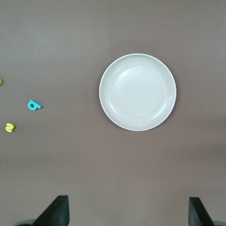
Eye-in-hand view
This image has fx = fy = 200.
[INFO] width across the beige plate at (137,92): 20 centimeters.
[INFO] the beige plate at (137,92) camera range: 54 centimeters.
